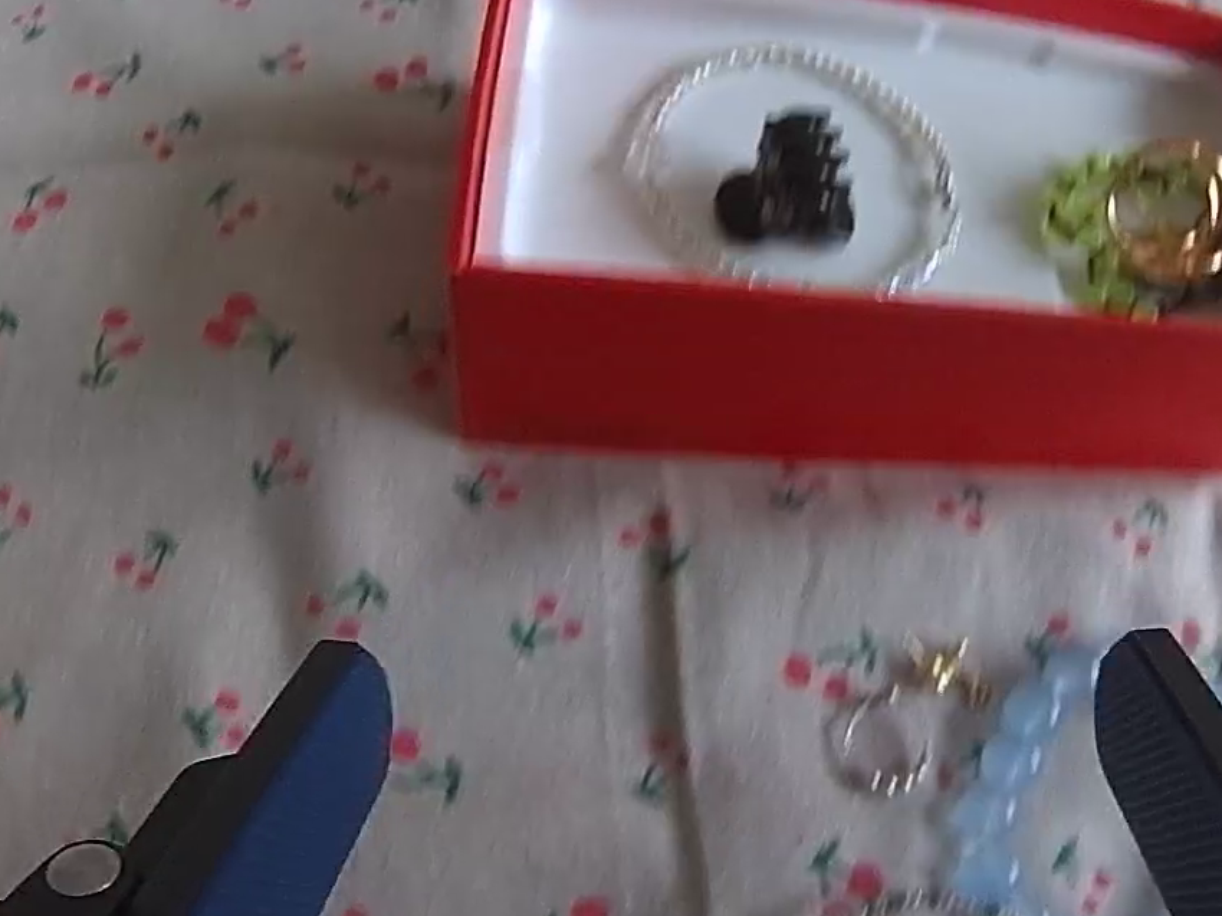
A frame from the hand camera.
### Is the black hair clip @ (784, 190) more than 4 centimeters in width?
No.

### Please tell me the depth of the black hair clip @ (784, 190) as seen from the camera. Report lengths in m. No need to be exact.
It's about 0.18 meters away.

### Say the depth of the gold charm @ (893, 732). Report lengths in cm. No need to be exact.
Approximately 18 centimeters.

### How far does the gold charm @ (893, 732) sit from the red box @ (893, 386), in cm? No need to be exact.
Close to 6 centimeters.

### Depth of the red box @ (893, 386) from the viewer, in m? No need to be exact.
Its depth is about 0.18 meters.

